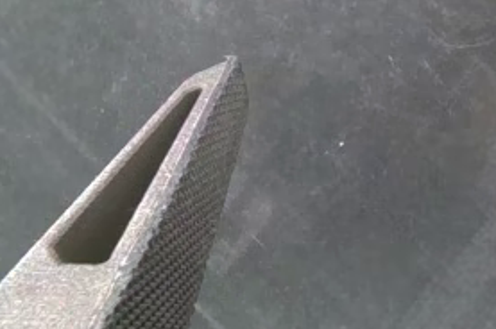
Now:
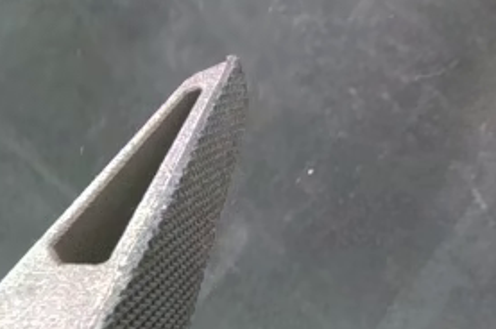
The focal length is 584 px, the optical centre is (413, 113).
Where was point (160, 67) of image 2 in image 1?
[185, 21]
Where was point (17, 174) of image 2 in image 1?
[35, 130]
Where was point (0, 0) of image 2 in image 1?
out of view
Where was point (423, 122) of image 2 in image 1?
[467, 96]
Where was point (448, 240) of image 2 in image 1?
[488, 226]
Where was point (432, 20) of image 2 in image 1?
out of view
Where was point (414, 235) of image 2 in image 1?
[451, 218]
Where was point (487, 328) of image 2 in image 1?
out of view
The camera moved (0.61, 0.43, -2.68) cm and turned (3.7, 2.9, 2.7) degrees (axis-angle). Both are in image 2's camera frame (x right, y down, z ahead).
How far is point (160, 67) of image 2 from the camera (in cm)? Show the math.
In image 1: (185, 21)
Lens distortion: small
With the camera's turn undone = (185, 21) rotated by (-3.7, -2.9, -2.7) degrees = (149, 69)
Disparity in x = 149 - 160 = -11 px
Pixels from centre = 149 - 413 = -264 px
Depth = (focal length * move right - pixels from centre * move ahead) / disparity = (584 * 0.61 - (-264) * (-2.68)) / (-11) = (356.24 - 707.52) / (-11) = -351.28 / (-11) = 31.9 cm
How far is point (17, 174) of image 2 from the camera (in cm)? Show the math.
In image 1: (35, 130)
Lens distortion: too large to triangulate
Depth by eye ≈ 32.2 cm
